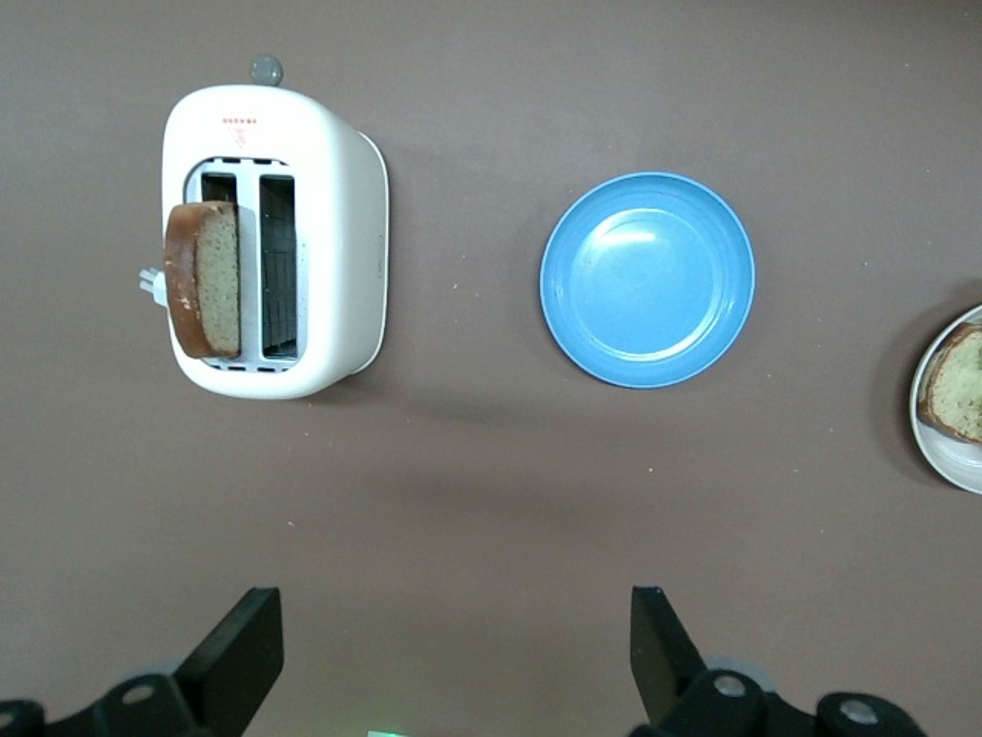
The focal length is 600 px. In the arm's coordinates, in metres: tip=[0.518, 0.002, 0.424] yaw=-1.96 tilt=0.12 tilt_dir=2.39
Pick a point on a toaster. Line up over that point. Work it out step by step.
Toaster: at (257, 146)
Where the gripper would land: (504, 350)
Error right in the image ≈ -0.161 m
Error up in the image ≈ 0.171 m
Image right, in the arm's axes = (cos(yaw), sin(yaw)) = (cos(-1.96), sin(-1.96)) = (-0.379, -0.925)
Image up, in the arm's axes = (-sin(yaw), cos(yaw)) = (0.925, -0.379)
Move = error right × image right + error up × image up = -0.161 × (-0.379, -0.925) + 0.171 × (0.925, -0.379) = (0.219, 0.084) m
Goal = tip + move = (0.518, 0.002) + (0.219, 0.084) = (0.737, 0.086) m
Length of the move = √(0.219² + 0.084²) = 0.235 m
Lined up before the move (within 0.02 m)? 0.235 ≥ 0.02, so no
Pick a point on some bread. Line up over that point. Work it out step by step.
Bread: at (203, 229)
Where the gripper would land: (504, 350)
Error right in the image ≈ -0.179 m
Error up in the image ≈ 0.113 m
Image right, in the arm's axes = (cos(yaw), sin(yaw)) = (cos(-1.96), sin(-1.96)) = (-0.379, -0.925)
Image up, in the arm's axes = (-sin(yaw), cos(yaw)) = (0.925, -0.379)
Move = error right × image right + error up × image up = -0.179 × (-0.379, -0.925) + 0.113 × (0.925, -0.379) = (0.172, 0.123) m
Goal = tip + move = (0.518, 0.002) + (0.172, 0.123) = (0.690, 0.125) m
Length of the move = √(0.172² + 0.123²) = 0.211 m
Lined up before the move (within 0.02 m)? 0.211 ≥ 0.02, so no
